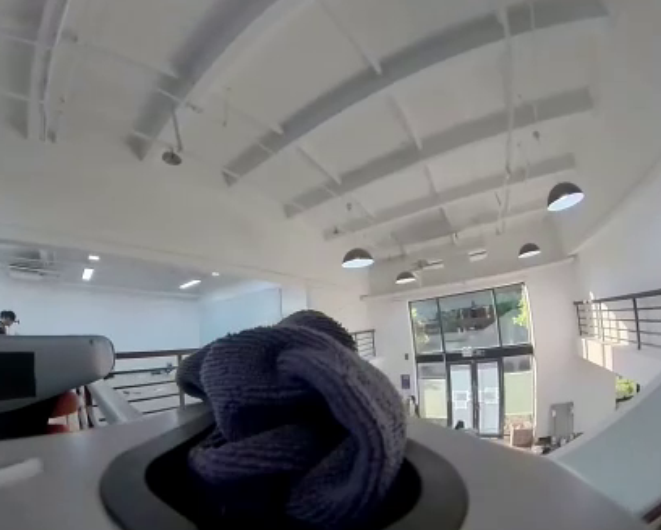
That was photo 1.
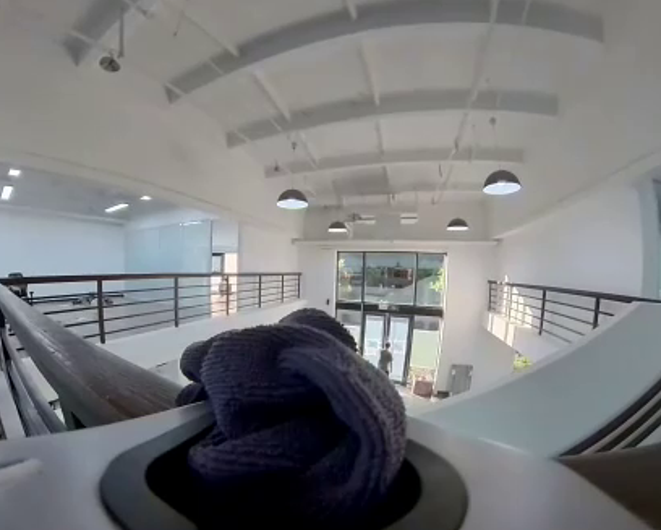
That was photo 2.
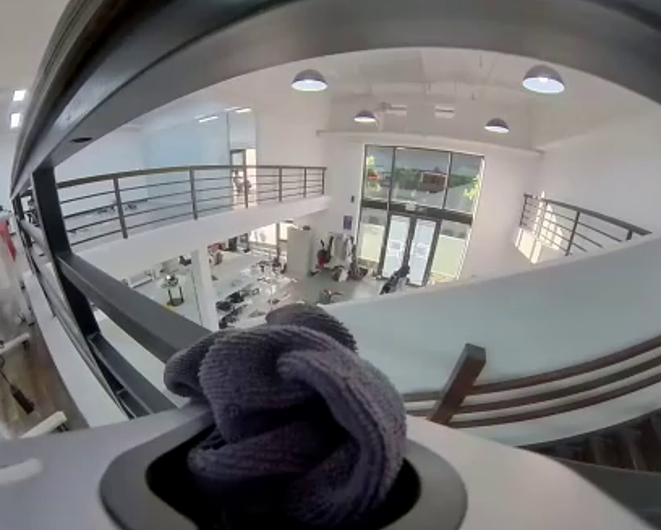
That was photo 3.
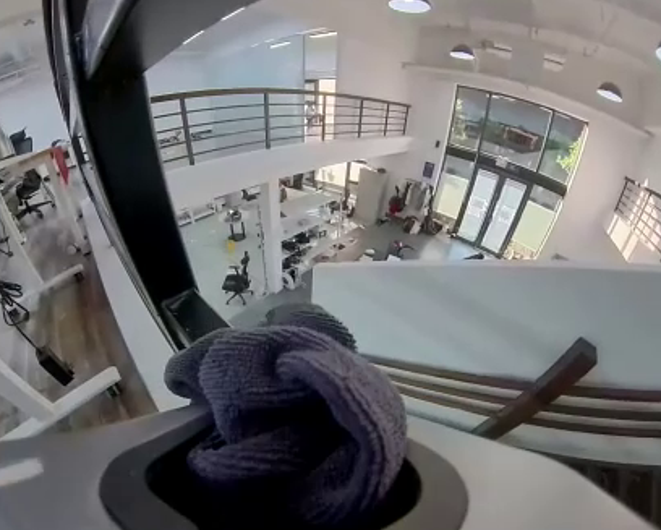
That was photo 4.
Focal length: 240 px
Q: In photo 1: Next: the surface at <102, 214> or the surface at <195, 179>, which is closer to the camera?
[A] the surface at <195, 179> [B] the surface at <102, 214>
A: B
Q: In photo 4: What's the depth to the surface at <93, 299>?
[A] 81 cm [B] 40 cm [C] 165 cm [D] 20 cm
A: A
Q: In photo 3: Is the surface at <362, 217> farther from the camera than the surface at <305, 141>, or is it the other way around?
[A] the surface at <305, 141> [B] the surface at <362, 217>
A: B
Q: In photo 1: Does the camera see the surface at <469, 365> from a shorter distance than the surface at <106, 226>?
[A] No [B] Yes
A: A
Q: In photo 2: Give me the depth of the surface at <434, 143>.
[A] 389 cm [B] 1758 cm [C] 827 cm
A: A
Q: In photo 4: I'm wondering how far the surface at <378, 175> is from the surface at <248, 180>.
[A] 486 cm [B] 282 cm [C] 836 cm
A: A
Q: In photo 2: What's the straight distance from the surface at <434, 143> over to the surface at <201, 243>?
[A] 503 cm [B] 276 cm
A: A
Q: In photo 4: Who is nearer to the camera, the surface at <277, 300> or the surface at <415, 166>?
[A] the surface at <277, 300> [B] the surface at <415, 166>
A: A
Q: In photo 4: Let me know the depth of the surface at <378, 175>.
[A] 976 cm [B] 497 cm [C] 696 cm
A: C
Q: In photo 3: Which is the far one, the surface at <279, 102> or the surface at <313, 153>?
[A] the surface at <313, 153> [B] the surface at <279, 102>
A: A
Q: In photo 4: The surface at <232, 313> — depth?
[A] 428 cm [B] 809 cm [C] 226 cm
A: A
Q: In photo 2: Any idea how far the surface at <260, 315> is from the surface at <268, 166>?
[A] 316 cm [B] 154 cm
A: A
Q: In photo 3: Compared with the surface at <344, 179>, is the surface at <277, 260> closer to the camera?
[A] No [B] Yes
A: A
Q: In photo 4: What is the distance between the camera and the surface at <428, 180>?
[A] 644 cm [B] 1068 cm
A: A
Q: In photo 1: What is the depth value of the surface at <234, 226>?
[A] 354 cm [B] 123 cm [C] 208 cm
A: A
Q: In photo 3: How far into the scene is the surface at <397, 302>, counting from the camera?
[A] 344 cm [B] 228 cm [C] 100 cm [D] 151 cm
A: D
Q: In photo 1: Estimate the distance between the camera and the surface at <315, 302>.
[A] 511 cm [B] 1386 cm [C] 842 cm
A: A
